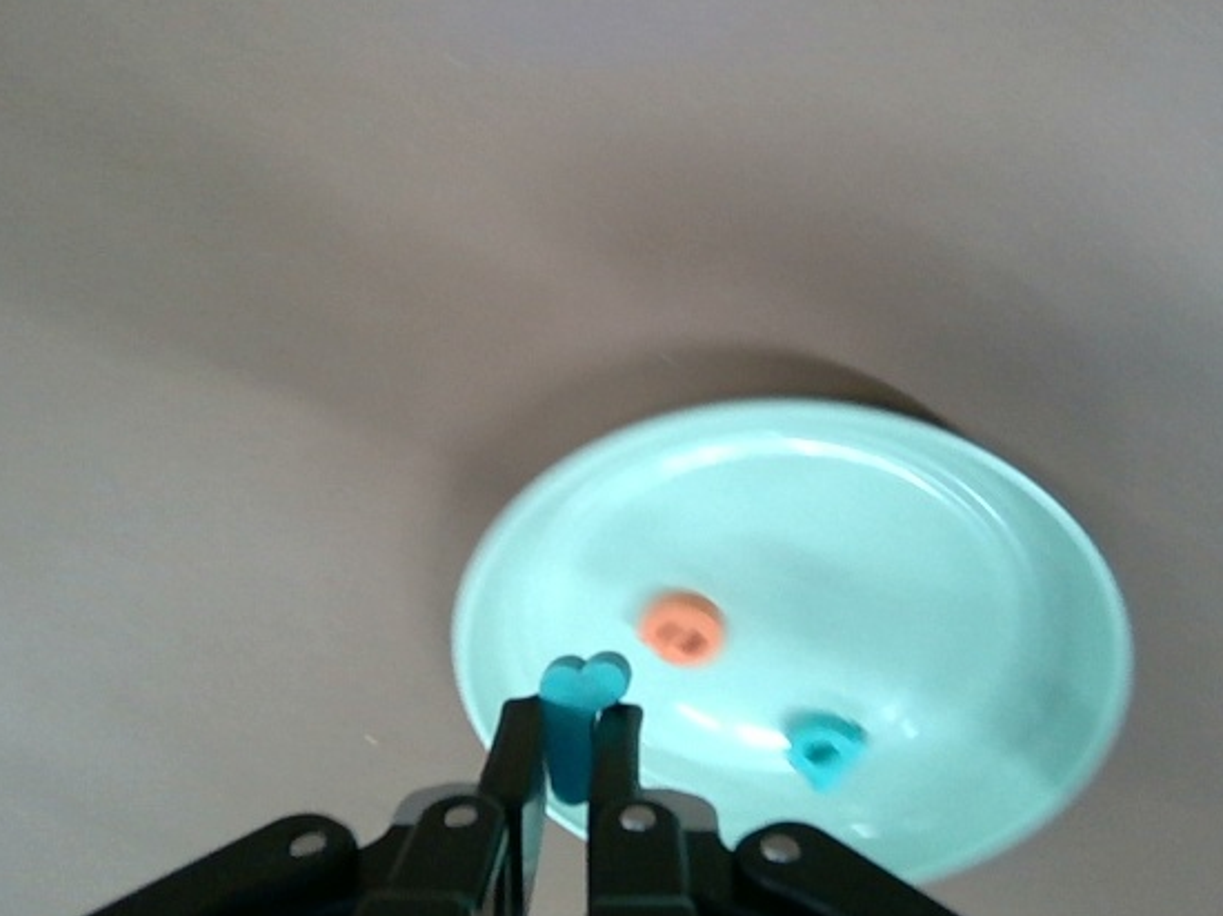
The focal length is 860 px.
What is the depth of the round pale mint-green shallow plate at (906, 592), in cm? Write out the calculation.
Actual size ≈ 19.0 cm
Opposite edges: (475, 557), (1128, 693)
Size in pixels = √((1128 − 475)² + (693 − 557)²) = 667 px
Depth = focal length × actual size / size in pixels = 860 × 19.0 / 667 = 24.5 cm
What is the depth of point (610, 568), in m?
0.27
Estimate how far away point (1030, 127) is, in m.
0.20
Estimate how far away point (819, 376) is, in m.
0.24
